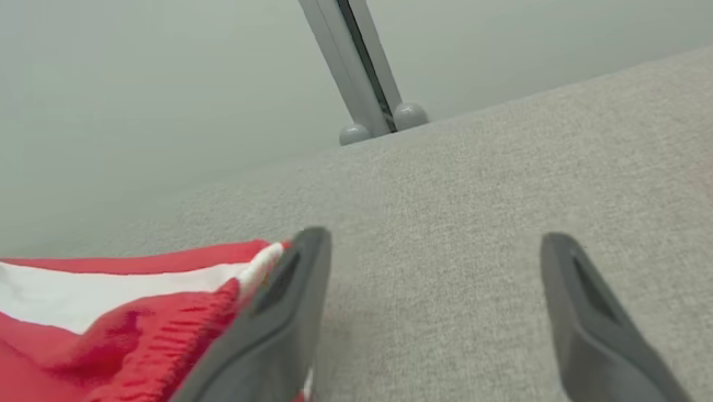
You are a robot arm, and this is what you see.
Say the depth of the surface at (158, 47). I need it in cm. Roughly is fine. About 64 cm from the camera.
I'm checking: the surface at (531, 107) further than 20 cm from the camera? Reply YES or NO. YES.
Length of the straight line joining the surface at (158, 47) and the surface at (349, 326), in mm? My estimate is 530 mm.
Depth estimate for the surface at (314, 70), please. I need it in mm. Maybe 637 mm.
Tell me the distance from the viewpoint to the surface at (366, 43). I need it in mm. Approximately 620 mm.
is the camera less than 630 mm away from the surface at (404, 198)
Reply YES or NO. YES.
